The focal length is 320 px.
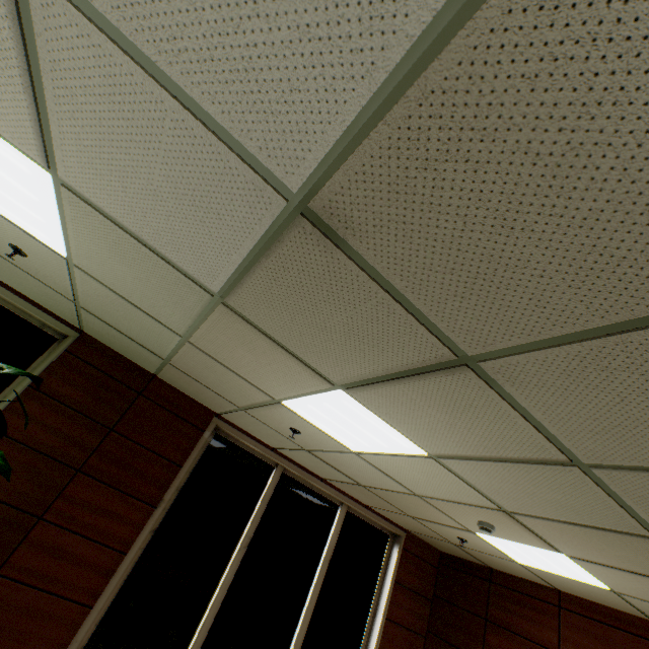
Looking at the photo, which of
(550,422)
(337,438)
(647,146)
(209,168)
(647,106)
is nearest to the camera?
(647,106)

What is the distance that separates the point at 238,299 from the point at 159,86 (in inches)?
41.0

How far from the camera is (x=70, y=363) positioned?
3.89 meters

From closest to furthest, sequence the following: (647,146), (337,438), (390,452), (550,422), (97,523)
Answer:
(647,146) → (550,422) → (390,452) → (337,438) → (97,523)

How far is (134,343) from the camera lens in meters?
3.51

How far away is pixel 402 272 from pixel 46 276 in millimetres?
3331

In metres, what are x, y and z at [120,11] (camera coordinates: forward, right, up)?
(0.90, -0.57, 0.87)

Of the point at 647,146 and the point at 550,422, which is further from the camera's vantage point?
the point at 550,422

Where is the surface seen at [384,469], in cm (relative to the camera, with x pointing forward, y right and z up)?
(336, 63, -150)

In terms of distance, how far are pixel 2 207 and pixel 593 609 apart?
7.46 metres

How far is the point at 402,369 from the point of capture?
1746 mm

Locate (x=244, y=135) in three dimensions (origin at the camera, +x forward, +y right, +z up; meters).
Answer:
(1.04, -0.26, 0.61)

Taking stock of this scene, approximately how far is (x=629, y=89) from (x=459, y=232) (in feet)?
1.46

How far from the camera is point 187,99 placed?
104 cm

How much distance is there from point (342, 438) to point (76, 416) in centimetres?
313

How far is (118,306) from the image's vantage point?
2809mm

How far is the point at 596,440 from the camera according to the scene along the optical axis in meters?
1.54

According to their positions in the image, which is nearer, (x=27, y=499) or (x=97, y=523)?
(x=27, y=499)

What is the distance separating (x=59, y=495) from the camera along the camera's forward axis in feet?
11.5

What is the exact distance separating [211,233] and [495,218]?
117 cm

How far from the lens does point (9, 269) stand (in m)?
3.25

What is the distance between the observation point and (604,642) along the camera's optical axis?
3943 mm

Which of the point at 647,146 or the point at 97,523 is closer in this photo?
the point at 647,146
